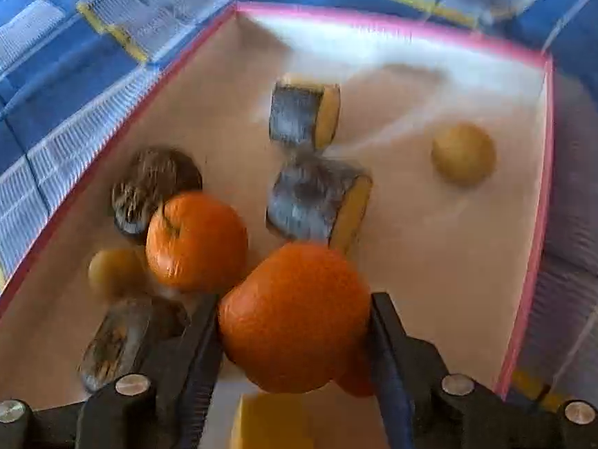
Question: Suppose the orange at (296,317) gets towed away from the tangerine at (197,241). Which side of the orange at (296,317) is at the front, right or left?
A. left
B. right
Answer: B

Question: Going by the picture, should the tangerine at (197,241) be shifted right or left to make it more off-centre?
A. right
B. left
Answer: B

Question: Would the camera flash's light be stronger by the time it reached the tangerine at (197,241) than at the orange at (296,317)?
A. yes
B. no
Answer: B

